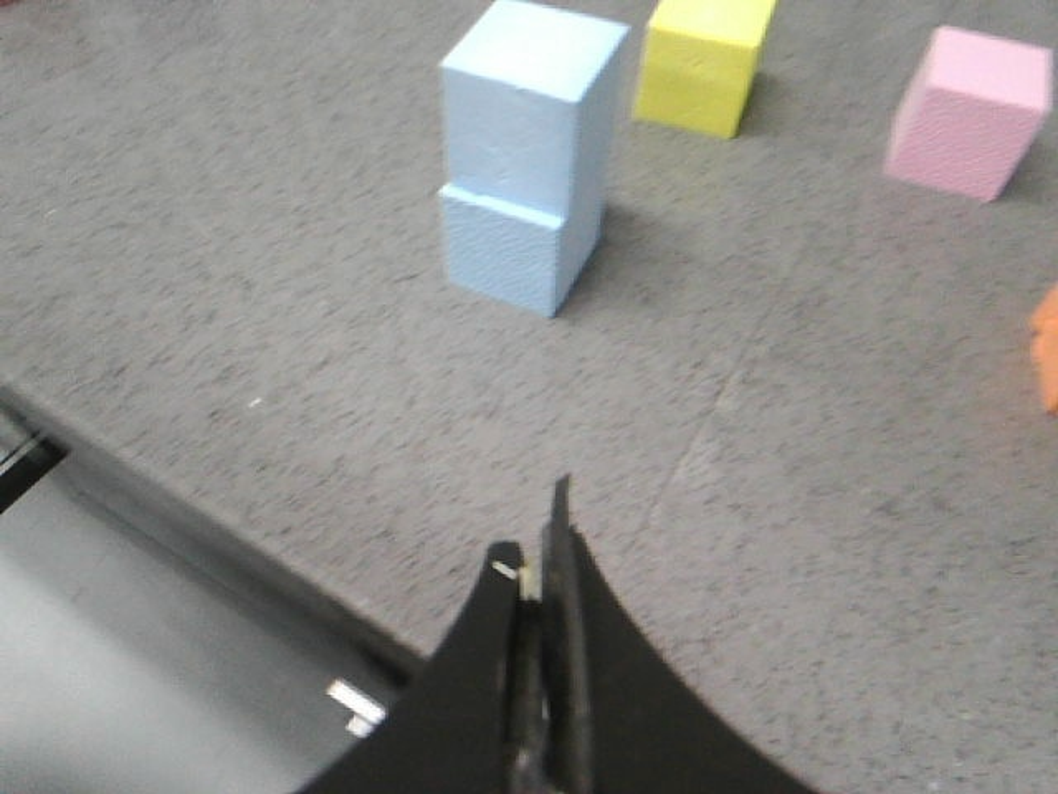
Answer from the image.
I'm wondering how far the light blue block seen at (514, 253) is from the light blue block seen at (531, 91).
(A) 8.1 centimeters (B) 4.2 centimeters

A

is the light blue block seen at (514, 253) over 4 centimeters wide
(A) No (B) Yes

B

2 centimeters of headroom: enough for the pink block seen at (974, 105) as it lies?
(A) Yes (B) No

B

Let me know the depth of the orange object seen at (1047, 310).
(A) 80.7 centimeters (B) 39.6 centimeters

B

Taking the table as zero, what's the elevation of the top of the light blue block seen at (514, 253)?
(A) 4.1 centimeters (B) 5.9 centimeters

B

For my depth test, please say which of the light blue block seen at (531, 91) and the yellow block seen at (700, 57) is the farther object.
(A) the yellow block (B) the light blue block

A

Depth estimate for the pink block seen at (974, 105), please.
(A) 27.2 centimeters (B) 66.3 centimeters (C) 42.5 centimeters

C

